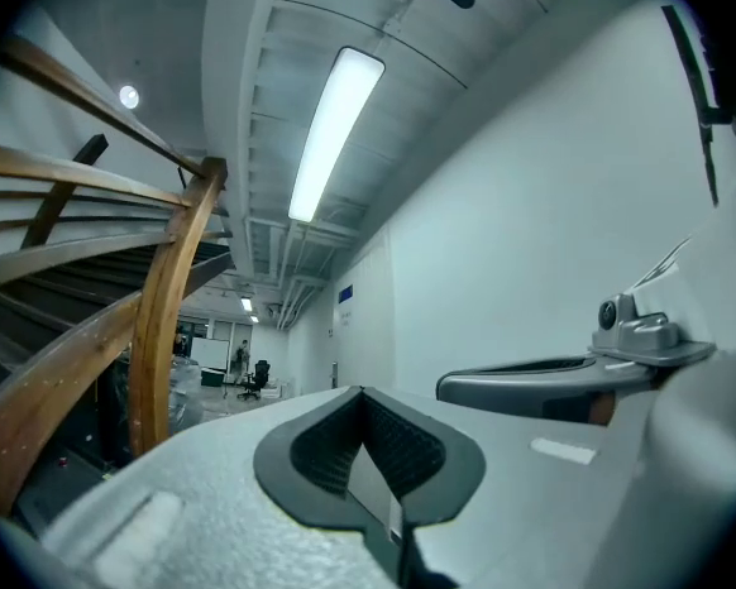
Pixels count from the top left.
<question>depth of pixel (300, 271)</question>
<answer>96.3 in</answer>
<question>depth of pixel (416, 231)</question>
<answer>40.2 in</answer>
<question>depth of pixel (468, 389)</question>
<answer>3.3 in</answer>
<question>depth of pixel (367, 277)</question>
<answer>56.3 in</answer>
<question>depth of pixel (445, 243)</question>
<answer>32.6 in</answer>
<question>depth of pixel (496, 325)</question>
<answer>22.5 in</answer>
